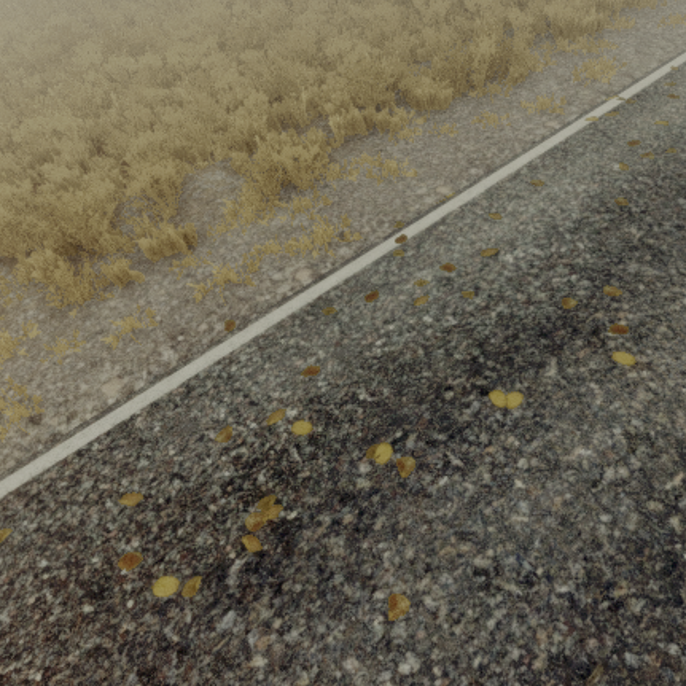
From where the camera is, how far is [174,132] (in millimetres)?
7412

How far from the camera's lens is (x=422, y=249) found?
4.89 m

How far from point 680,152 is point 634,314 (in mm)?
2651

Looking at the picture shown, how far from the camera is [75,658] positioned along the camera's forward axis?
10.1 ft

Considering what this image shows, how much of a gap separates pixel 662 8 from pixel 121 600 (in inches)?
450

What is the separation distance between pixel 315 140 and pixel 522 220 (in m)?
3.03

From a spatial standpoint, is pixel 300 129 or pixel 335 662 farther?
pixel 300 129

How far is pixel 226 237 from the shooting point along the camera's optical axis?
5.84 meters

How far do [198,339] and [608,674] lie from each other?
385 centimetres

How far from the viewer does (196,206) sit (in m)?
6.39

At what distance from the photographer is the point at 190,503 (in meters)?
3.57

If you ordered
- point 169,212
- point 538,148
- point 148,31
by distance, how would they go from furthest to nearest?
point 148,31 → point 169,212 → point 538,148

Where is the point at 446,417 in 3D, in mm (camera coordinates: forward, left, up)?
(3589, -738, -515)

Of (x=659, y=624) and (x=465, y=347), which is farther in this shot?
(x=465, y=347)

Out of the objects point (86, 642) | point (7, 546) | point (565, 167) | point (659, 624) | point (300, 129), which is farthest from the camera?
point (300, 129)

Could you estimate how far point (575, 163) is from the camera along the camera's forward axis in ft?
17.7

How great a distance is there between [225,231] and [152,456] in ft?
9.59

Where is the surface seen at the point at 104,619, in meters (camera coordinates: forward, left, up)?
(3.19, 1.36, -1.58)

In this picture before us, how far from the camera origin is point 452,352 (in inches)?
156

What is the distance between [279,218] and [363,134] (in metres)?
2.04

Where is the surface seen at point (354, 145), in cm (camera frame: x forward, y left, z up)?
(677, -16, 271)

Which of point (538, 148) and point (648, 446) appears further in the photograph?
point (538, 148)

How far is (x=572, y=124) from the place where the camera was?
5.98m
